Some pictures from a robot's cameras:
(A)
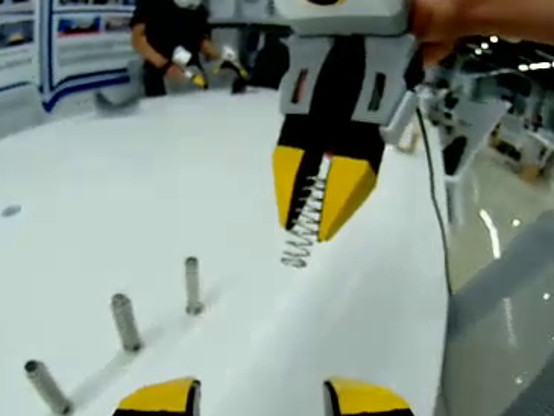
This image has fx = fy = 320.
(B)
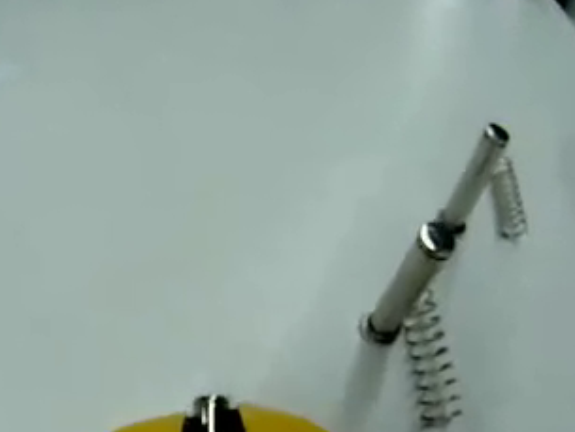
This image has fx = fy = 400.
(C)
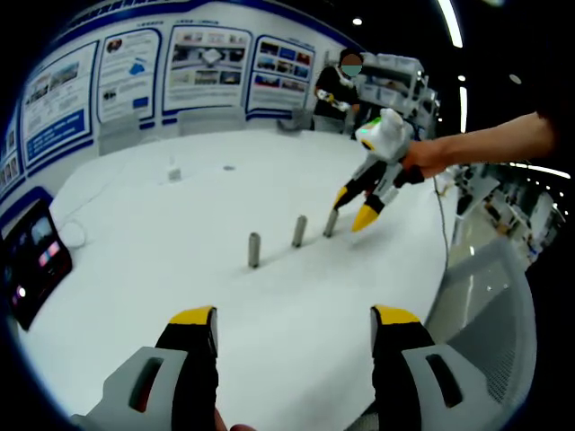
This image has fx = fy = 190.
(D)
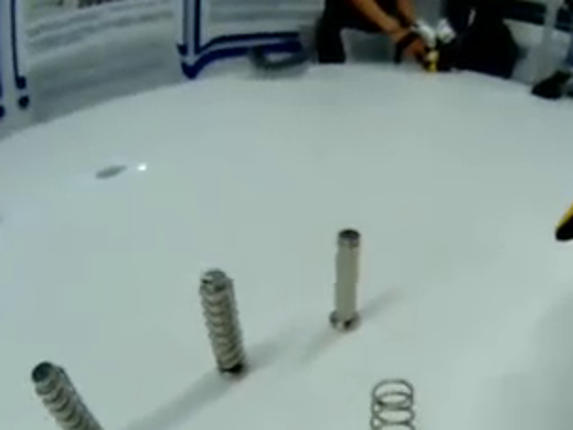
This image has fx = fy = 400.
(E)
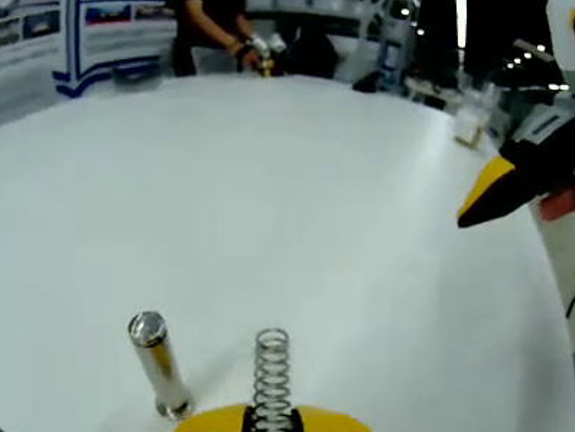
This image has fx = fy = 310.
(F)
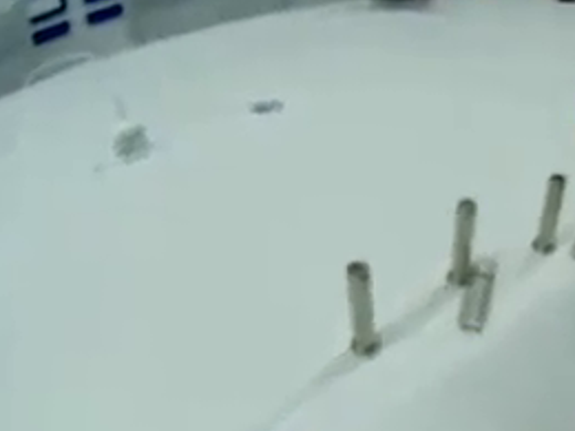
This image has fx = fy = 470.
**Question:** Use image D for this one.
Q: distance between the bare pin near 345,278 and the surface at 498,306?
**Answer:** ~10.9 centimeters

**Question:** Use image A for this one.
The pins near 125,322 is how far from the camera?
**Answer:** 20.8 centimeters.

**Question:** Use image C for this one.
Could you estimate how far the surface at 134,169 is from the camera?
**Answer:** Somewhere near 46.0 centimeters.

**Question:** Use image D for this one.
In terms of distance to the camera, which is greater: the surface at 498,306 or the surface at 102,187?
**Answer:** The surface at 102,187 is farther.

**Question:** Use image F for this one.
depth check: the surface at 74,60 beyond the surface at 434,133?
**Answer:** Yes

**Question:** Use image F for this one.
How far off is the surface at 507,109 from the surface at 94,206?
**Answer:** approx 45.8 centimeters

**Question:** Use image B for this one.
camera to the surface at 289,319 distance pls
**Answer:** Estimated at 15.0 centimeters.

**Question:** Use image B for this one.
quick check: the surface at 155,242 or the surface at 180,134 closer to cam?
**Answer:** The surface at 155,242 sits closer.

